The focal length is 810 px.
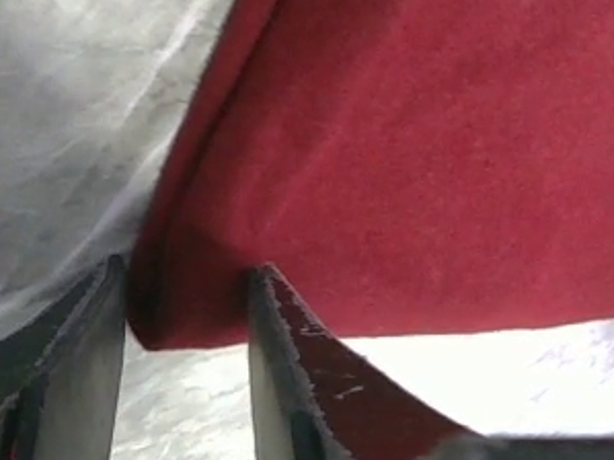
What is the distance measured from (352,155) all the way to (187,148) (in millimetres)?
41

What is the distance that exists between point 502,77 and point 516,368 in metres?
0.15

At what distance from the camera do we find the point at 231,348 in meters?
0.19

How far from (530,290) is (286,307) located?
0.517 feet

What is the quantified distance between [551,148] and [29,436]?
0.590 ft

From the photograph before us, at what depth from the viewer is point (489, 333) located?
10.95 inches

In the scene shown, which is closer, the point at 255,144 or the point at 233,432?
the point at 255,144

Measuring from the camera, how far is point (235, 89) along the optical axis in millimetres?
145

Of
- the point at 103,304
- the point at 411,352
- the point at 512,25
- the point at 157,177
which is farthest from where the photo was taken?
the point at 411,352

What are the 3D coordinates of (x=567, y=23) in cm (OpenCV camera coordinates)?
(6.2, -5.0, 19.8)

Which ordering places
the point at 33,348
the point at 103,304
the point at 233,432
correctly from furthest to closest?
the point at 233,432 → the point at 103,304 → the point at 33,348

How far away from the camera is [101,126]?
129 millimetres

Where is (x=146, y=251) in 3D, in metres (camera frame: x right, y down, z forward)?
(-0.031, 0.004, 0.151)

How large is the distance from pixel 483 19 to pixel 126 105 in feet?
0.28

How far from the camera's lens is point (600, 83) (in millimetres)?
221

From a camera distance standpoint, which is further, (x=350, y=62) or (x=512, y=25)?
(x=512, y=25)

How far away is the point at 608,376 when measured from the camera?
0.40 m

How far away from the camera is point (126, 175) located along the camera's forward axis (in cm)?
13.9

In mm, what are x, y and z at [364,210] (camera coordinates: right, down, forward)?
(13, -5, 185)

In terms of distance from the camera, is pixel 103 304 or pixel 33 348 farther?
pixel 103 304

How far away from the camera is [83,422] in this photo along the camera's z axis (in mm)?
101

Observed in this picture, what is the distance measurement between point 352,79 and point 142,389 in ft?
0.26

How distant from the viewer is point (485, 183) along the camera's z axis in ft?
0.69
